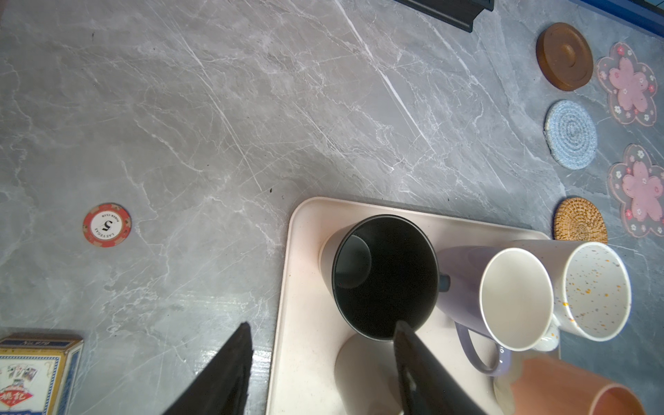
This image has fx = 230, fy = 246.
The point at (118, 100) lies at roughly 247 millimetres from the camera.
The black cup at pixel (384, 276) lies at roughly 247 millimetres from the camera.
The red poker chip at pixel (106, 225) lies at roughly 230 millimetres from the camera.
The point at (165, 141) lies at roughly 252 millimetres from the camera.
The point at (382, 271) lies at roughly 253 millimetres from the camera.
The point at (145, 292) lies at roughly 233 millimetres from the camera.
